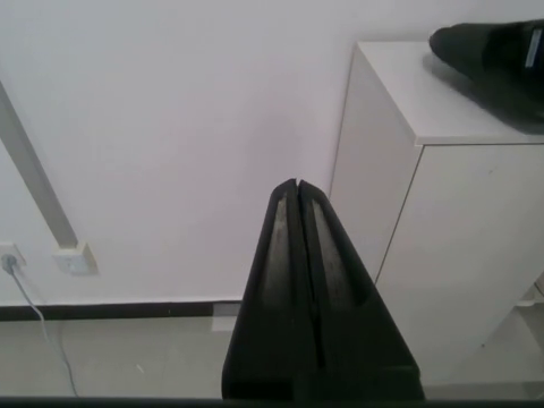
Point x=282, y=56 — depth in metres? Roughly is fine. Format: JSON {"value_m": 0.62}
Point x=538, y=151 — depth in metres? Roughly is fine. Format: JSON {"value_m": 0.40}
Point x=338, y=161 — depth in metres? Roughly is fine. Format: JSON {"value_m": 0.73}
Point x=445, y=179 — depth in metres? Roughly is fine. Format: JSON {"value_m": 0.41}
